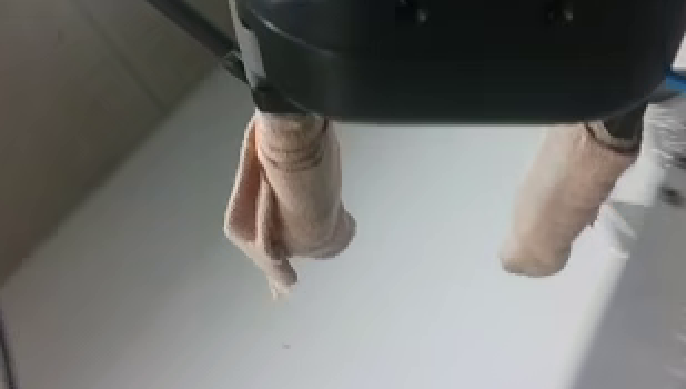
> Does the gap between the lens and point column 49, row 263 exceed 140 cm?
Yep.
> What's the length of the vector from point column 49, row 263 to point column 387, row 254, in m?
I get 1.196 m.
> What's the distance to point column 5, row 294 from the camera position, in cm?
Roughly 215.4 cm.
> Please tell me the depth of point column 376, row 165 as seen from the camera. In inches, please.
Its depth is about 71.1 in.
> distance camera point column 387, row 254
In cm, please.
That's 154.3 cm.
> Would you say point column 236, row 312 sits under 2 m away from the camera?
Yep.
